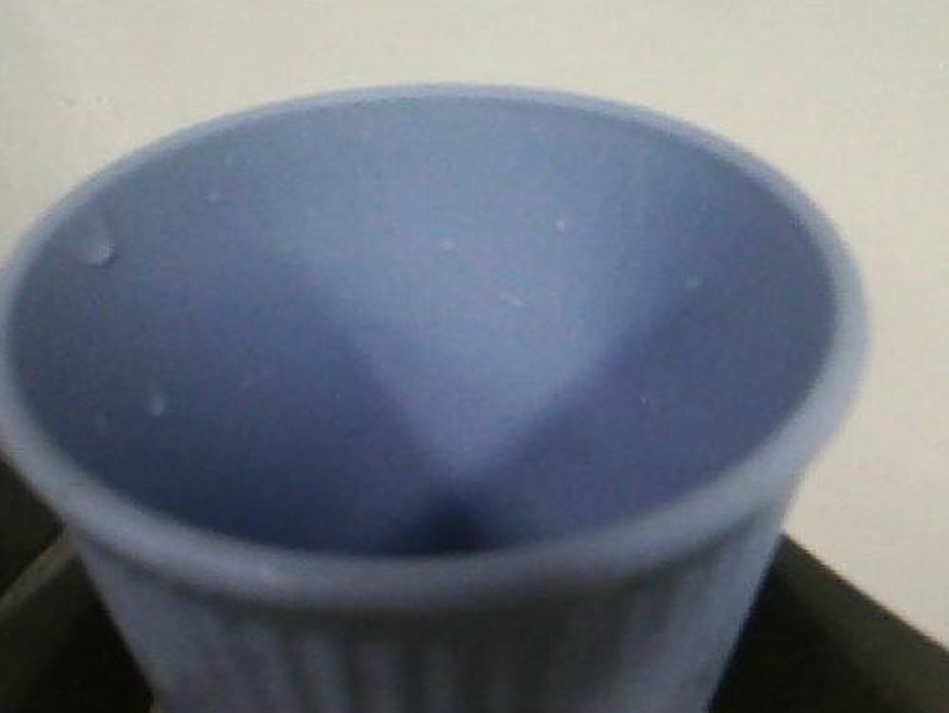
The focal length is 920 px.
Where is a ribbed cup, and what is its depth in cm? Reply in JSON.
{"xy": [430, 464], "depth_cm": 14.6}
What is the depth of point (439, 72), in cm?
35.1
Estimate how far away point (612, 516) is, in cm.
13.2
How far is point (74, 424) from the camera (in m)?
0.088
